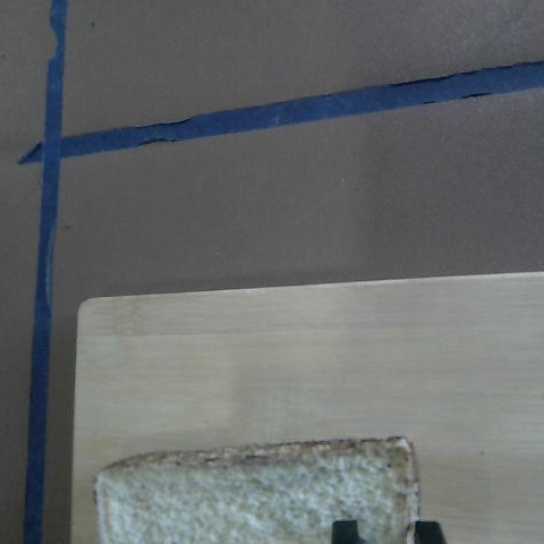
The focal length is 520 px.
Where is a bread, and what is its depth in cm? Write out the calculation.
Location: (281, 492)
Edge pixels: (95, 490), (417, 490)
Size in the image = 417 - 95 = 322 px
Real size ~ 10.6 cm
Depth = focal length * real size / size in the image = 520 * 10.6 / 322 = 17.1 cm
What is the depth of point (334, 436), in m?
0.177
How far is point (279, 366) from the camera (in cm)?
18.6
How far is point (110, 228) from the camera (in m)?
0.231
